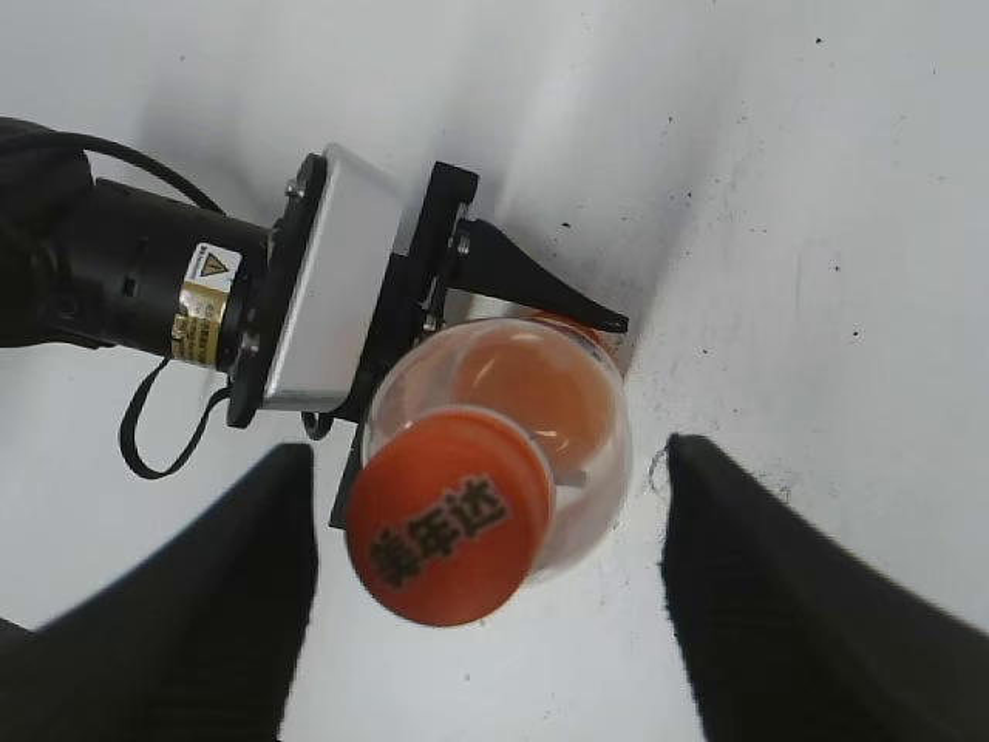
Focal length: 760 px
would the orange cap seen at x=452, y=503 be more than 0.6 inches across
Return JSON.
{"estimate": true}
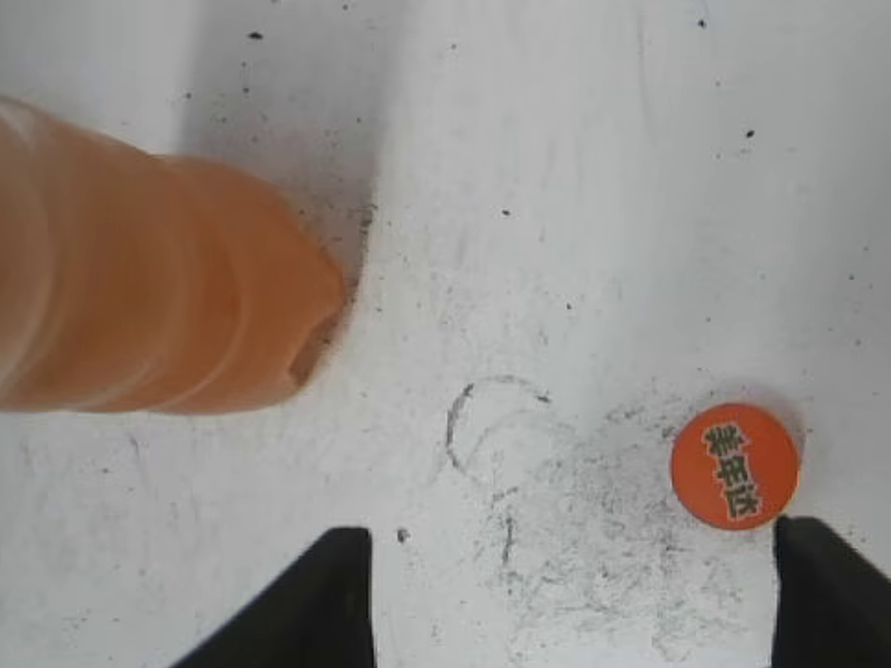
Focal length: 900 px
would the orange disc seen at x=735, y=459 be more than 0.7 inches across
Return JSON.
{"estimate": true}
